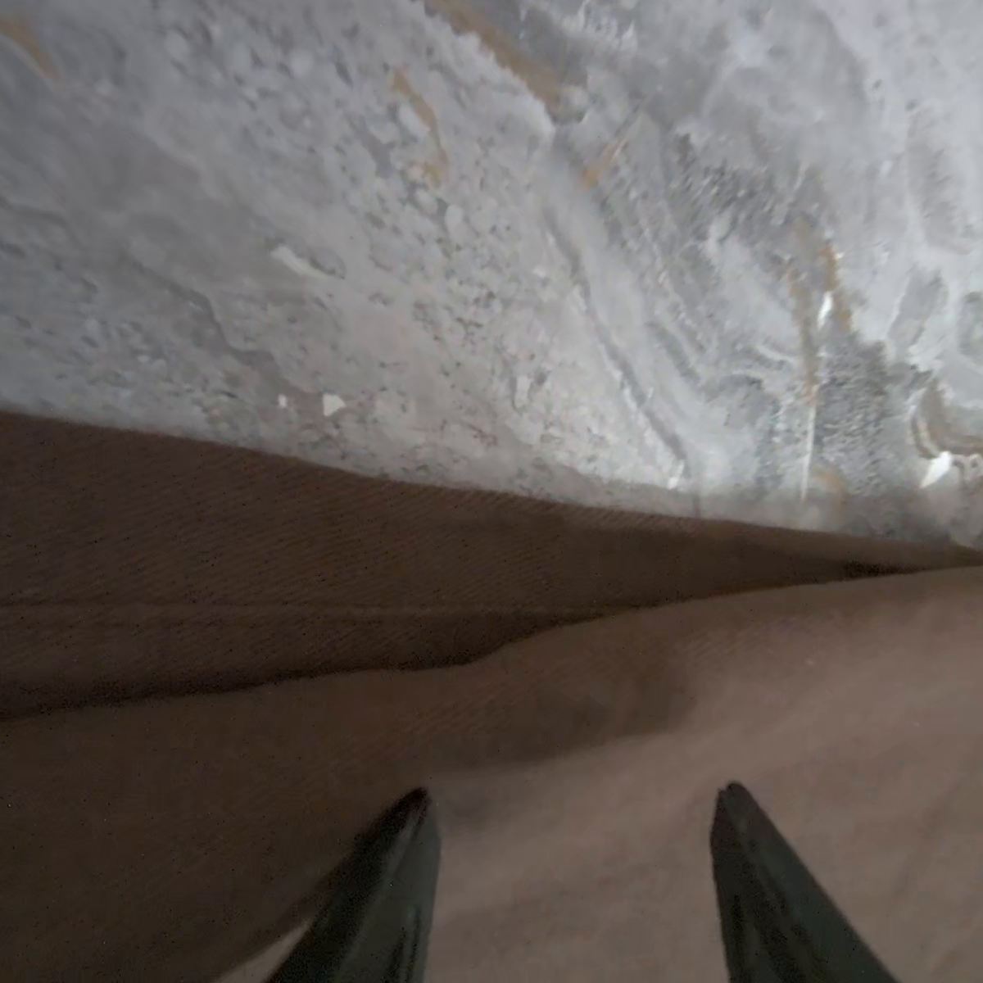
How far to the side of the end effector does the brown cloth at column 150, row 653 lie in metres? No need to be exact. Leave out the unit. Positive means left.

0.07

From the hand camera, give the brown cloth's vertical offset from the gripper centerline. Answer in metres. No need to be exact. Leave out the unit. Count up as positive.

0.03

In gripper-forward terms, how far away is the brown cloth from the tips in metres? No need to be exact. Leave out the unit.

0.01

